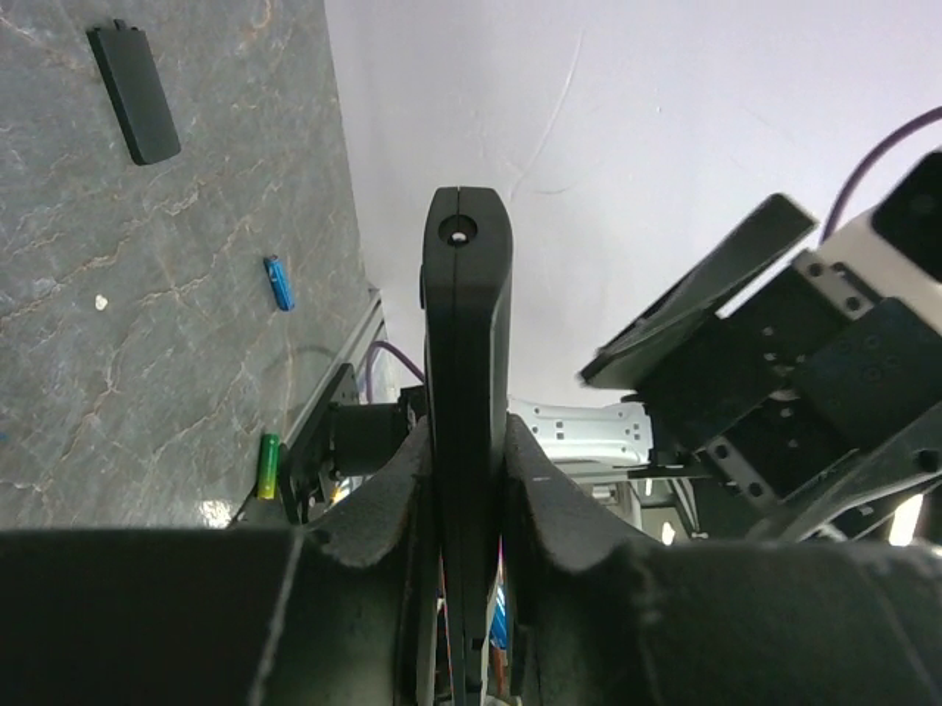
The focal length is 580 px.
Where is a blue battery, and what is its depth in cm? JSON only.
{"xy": [278, 283], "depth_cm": 41.7}
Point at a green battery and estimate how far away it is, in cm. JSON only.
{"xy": [270, 465], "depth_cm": 37.9}
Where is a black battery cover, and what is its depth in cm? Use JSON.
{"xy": [133, 91], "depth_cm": 26.2}
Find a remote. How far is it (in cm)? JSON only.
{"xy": [468, 324], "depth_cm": 8.3}
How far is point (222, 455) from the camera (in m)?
0.333
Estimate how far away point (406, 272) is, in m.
0.756
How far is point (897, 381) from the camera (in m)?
0.218
